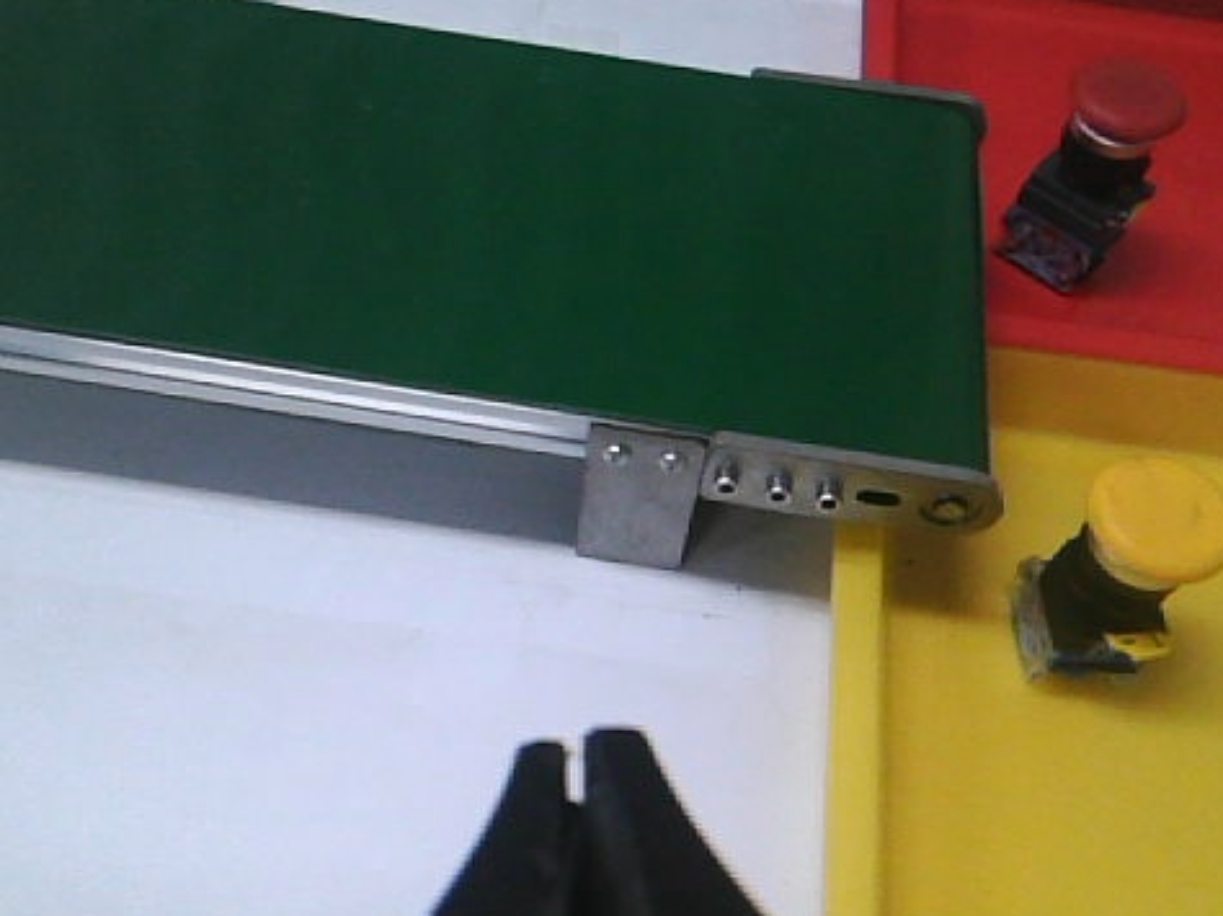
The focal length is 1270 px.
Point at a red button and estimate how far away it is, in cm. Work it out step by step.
Position in the image: (1131, 104)
Edge pixels: (1074, 100), (1185, 100)
Size in pixels = 1185 - 1074 = 111 px
Physical size: about 3.6 cm
Distance from the camera = focal length * physical size / size in pixels = 1270 * 3.6 / 111 = 41.2 cm
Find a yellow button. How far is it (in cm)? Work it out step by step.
Position in the image: (1159, 519)
Edge pixels: (1161, 460), (1161, 587)
Size in pixels = 587 - 460 = 127 px
Physical size: about 3.5 cm
Distance from the camera = focal length * physical size / size in pixels = 1270 * 3.5 / 127 = 35.0 cm
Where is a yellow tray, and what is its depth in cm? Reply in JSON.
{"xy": [1113, 891], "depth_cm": 35.0}
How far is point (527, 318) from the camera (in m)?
0.364
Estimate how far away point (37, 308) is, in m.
0.356
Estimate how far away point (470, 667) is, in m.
0.380
